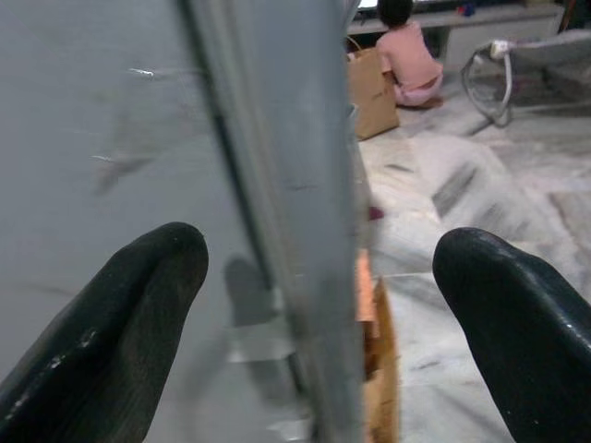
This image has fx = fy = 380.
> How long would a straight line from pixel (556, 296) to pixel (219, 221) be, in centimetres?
10.6 centimetres
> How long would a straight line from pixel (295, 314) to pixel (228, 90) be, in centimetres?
9.9 centimetres
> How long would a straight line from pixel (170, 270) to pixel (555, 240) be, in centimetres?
122.6 centimetres
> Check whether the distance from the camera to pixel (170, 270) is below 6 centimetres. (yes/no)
no
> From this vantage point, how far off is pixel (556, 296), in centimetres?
6.4 centimetres
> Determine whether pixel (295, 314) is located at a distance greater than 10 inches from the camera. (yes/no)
no
